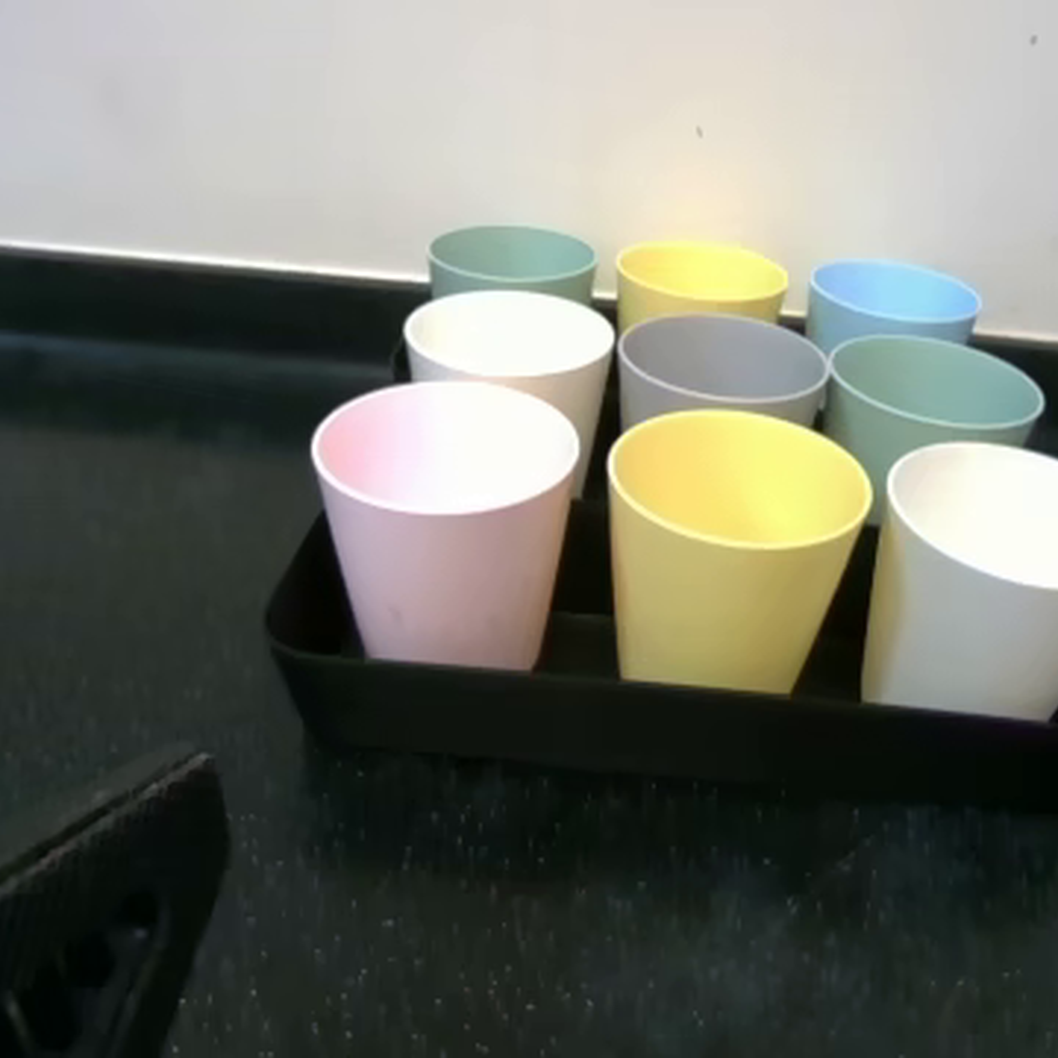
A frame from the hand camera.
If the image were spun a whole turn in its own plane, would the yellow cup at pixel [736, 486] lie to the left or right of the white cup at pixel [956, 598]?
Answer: Left.
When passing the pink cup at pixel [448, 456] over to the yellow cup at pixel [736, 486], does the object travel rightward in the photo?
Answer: Yes.
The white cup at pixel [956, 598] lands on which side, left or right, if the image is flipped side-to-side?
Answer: Left.
